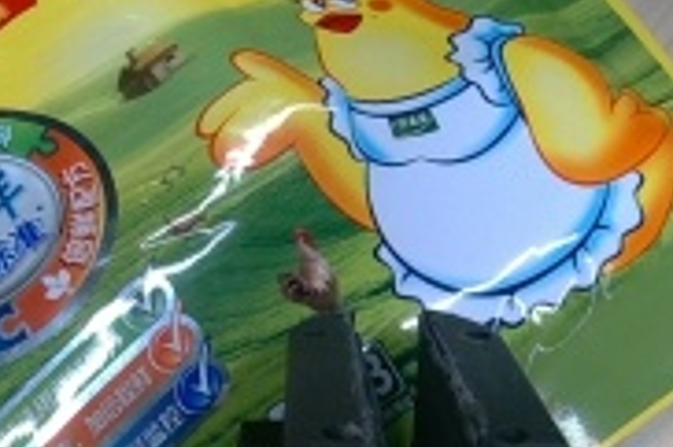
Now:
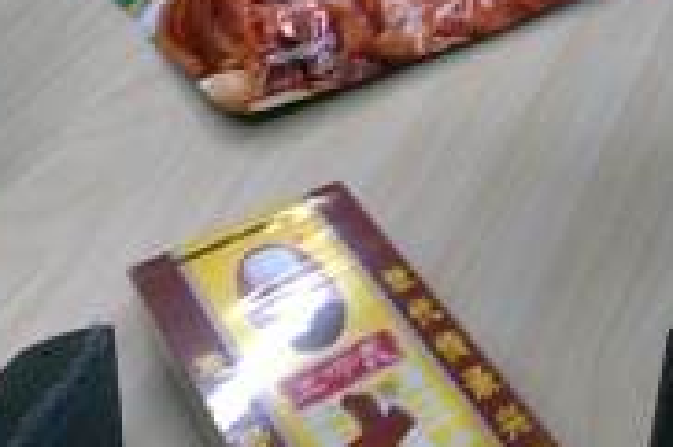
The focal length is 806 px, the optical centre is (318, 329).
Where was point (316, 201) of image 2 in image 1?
out of view
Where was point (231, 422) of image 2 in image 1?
out of view
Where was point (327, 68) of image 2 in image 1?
out of view
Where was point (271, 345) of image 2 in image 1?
out of view
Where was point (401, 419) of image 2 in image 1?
out of view
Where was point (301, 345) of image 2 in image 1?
out of view
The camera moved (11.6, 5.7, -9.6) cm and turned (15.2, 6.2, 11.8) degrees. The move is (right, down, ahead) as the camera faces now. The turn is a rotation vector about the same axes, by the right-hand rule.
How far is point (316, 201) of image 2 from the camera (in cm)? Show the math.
Same point in image 1: out of view, so can't triangulate
Depth by eye ≈ 19.9 cm
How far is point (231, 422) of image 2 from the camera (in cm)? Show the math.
Same point in image 1: out of view, so can't triangulate
Depth by eye ≈ 16.3 cm
